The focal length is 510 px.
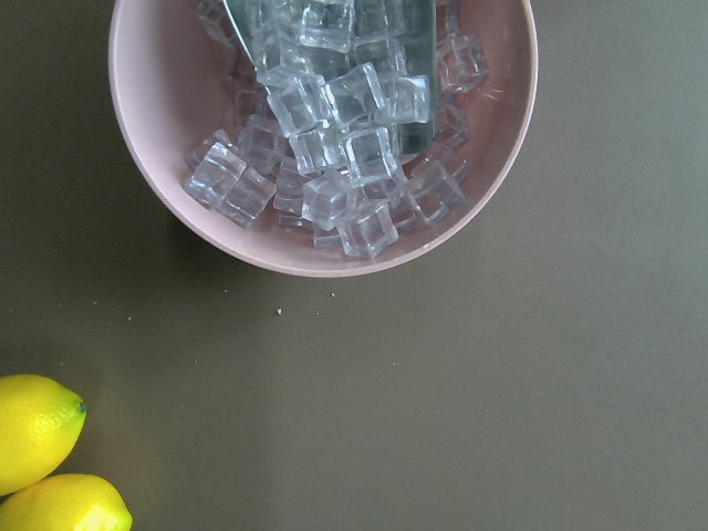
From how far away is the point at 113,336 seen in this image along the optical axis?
0.340m

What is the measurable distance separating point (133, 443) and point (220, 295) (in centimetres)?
11.6

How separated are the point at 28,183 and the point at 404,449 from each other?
306 millimetres

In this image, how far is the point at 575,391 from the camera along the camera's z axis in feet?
1.153

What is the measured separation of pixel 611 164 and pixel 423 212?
0.527ft

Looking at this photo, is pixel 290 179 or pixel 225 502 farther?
pixel 225 502

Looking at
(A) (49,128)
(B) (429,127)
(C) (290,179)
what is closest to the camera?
(B) (429,127)

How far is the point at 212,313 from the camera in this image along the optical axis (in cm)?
34.1

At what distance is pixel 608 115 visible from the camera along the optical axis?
341 millimetres

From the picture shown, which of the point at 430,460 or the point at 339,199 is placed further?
the point at 430,460

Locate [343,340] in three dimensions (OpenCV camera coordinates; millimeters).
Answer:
(-8, 51, 345)

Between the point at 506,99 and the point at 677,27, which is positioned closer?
the point at 506,99

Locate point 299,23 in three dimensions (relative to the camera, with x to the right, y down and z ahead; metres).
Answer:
(-0.027, -0.115, 0.245)

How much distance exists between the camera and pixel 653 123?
34.3 cm

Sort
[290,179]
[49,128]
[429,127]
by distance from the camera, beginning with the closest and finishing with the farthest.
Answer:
1. [429,127]
2. [290,179]
3. [49,128]

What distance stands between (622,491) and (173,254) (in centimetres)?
34.9

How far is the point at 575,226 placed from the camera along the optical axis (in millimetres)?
345

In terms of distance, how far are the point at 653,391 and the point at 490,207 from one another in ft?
0.561

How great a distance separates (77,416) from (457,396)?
0.241 m

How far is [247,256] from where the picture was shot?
251 millimetres

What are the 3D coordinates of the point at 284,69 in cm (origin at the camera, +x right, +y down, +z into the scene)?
(-3.4, -9.4, 24.8)

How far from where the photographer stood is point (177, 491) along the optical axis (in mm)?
347

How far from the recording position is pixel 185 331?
341 mm
